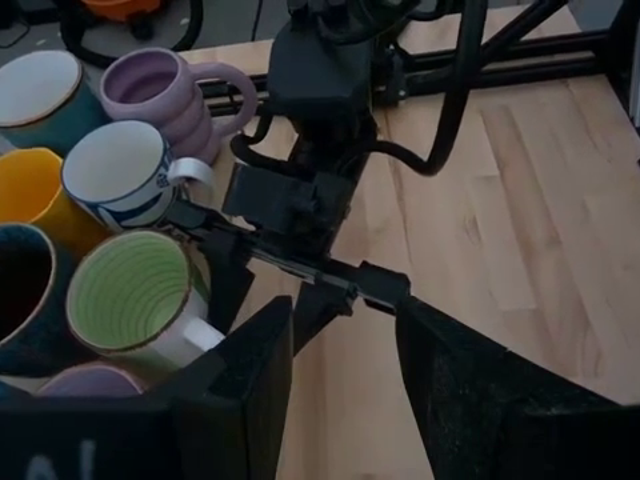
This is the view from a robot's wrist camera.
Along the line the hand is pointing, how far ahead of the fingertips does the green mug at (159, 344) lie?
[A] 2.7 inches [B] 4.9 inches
[B] 4.9 inches
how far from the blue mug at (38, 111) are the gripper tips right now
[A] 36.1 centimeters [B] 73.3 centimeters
[A] 36.1 centimeters
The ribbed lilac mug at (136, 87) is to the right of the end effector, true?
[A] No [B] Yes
[A] No
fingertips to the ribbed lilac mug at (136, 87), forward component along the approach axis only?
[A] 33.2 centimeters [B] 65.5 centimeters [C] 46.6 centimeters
[A] 33.2 centimeters
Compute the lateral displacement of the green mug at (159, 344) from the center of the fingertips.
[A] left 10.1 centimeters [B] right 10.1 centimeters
[A] left 10.1 centimeters
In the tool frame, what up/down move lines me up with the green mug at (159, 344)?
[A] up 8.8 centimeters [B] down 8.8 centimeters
[B] down 8.8 centimeters
